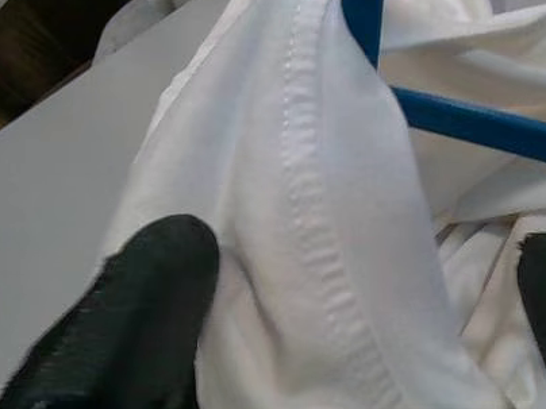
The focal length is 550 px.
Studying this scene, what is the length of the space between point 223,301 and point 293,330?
0.054 ft

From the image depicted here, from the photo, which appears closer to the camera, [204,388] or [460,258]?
[204,388]

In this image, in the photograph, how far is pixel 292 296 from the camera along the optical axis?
0.295ft

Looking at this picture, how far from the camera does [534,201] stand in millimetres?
165

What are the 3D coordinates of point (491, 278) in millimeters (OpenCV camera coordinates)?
(68, 23, 165)

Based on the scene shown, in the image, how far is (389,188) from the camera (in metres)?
0.092

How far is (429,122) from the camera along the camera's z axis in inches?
3.72

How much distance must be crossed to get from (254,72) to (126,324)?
0.187 ft

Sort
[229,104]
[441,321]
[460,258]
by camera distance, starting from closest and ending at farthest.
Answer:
[441,321], [229,104], [460,258]

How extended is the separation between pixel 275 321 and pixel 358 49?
1.99 inches

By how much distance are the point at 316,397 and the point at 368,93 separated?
5.2 centimetres

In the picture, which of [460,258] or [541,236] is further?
[460,258]

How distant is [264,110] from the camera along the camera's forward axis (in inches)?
4.01

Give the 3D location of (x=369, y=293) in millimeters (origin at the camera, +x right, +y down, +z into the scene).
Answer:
(16, 15, 88)

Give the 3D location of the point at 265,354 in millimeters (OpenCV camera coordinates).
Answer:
(-1, 25, 91)

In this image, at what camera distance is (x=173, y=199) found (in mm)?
118

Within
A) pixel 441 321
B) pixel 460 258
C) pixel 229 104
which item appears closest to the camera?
pixel 441 321

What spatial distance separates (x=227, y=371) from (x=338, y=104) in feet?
0.162

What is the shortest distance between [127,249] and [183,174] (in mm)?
32

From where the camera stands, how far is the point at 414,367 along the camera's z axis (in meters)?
0.085

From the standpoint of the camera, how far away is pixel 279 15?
0.103 meters

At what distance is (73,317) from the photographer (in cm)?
7.2

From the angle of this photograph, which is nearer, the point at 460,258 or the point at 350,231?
the point at 350,231
